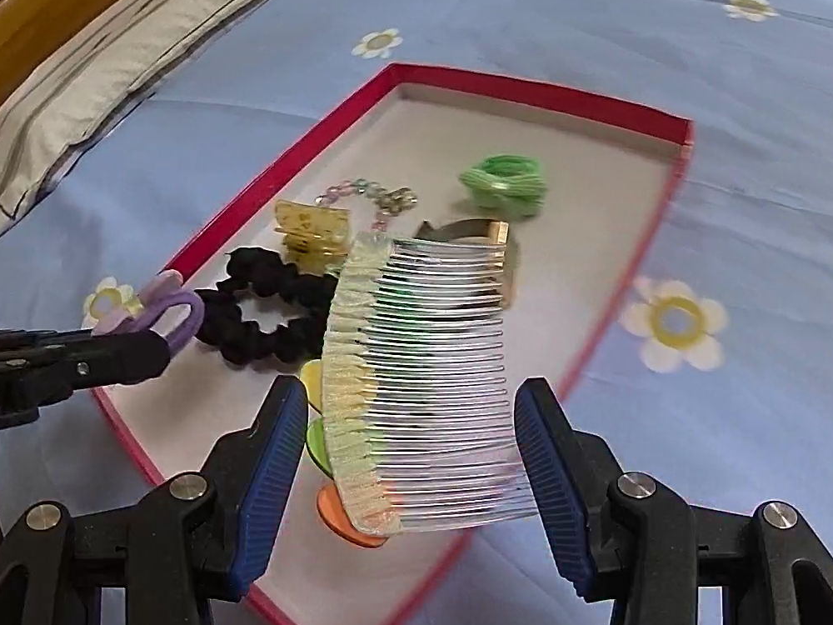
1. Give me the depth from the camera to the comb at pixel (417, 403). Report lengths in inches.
Around 5.1 inches
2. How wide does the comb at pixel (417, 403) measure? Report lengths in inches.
Around 2.0 inches
